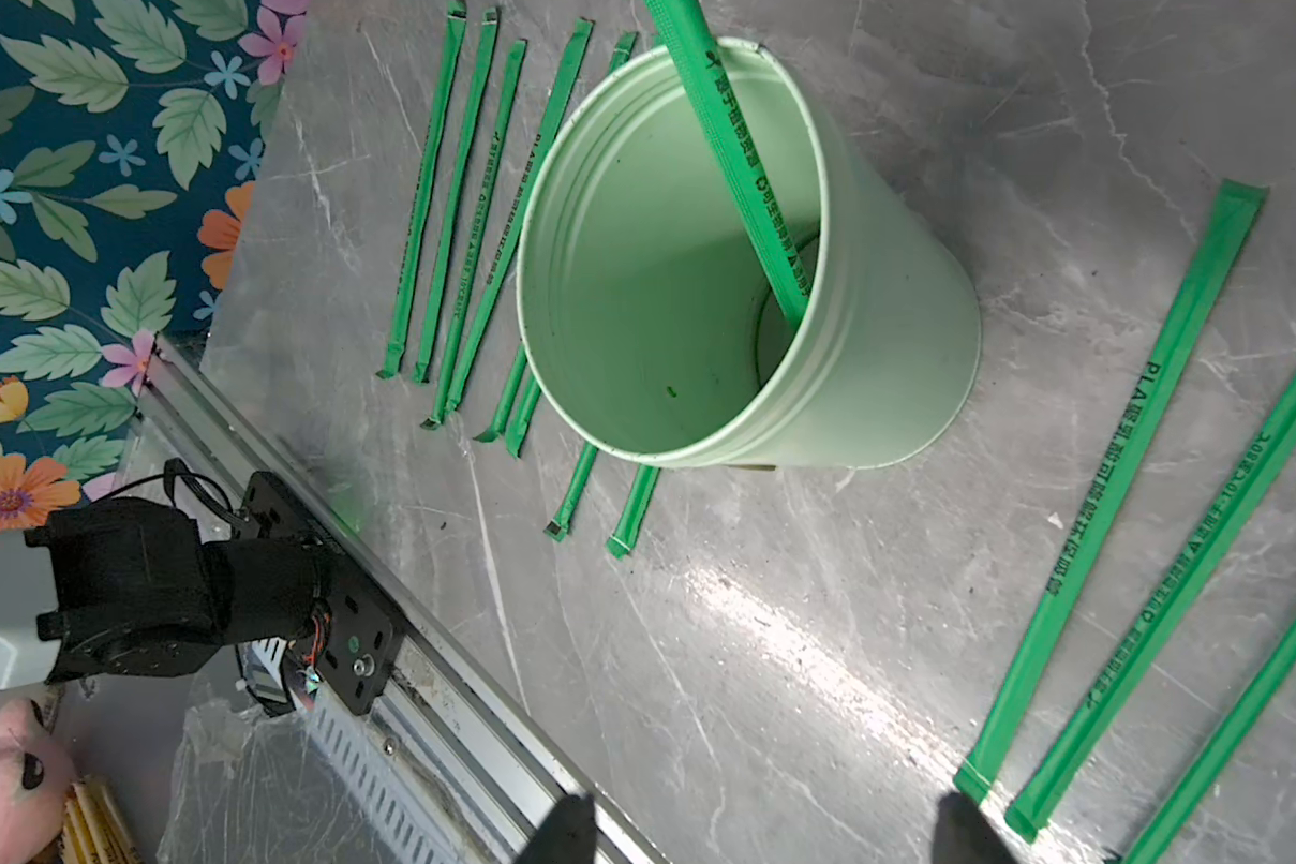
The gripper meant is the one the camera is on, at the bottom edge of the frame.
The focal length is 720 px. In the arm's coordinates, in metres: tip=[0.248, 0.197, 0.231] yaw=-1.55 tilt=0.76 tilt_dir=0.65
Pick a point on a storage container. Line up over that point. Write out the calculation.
Storage container: pixel (903, 331)
Where the gripper would land: (1015, 630)
Offset right in the picture ≈ -0.013 m
Offset up in the picture ≈ 0.092 m
Picture right, in the arm's axes = (cos(yaw), sin(yaw)) = (cos(-1.55), sin(-1.55)) = (0.021, -1.000)
Picture up, in the arm's axes = (-sin(yaw), cos(yaw)) = (1.000, 0.021)
Move = offset right × picture right + offset up × picture up = -0.013 × (0.021, -1.000) + 0.092 × (1.000, 0.021) = (0.092, 0.015) m
New position = tip + move = (0.248, 0.197) + (0.092, 0.015) = (0.340, 0.212) m
Length of the move = √(0.092² + 0.015²) = 0.093 m
Lined up to begin with (within 0.02 m)? 0.093 ≥ 0.02, so no
